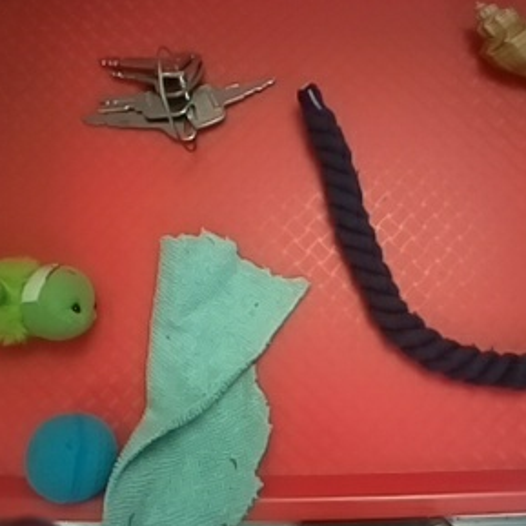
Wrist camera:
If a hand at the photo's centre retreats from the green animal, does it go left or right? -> right
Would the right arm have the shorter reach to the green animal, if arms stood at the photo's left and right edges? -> no
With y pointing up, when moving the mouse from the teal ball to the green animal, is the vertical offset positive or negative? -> positive
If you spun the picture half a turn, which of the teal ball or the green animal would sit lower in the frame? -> the green animal
